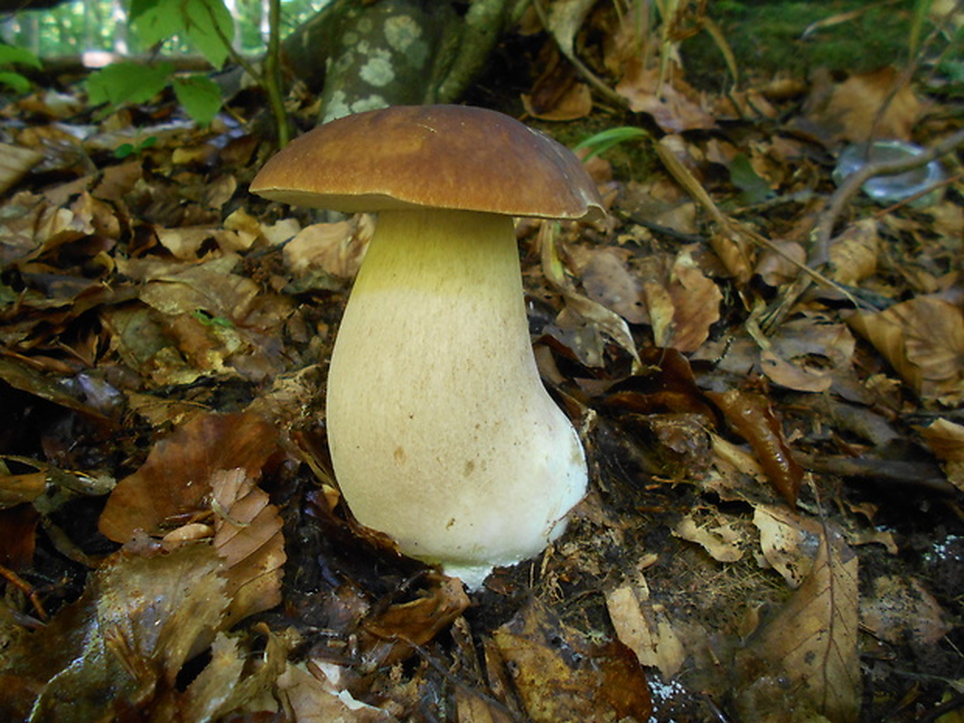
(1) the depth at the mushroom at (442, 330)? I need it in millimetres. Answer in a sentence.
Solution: The depth is 212 millimetres.
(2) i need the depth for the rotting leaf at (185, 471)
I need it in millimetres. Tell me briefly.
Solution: About 221 millimetres from the camera.
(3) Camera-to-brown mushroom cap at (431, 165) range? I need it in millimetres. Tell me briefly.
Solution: 174 millimetres or so.
